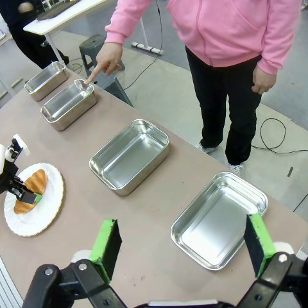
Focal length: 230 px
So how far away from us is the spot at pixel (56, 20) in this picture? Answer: 121 centimetres
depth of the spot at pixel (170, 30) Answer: 272 centimetres
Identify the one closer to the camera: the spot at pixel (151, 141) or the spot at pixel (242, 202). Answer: the spot at pixel (242, 202)
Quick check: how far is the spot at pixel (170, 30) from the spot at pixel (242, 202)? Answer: 283 centimetres
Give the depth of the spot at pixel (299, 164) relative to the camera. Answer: 139 centimetres
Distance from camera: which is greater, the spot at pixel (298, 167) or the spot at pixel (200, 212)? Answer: the spot at pixel (298, 167)
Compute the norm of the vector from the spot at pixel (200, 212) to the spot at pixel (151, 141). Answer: 23 centimetres
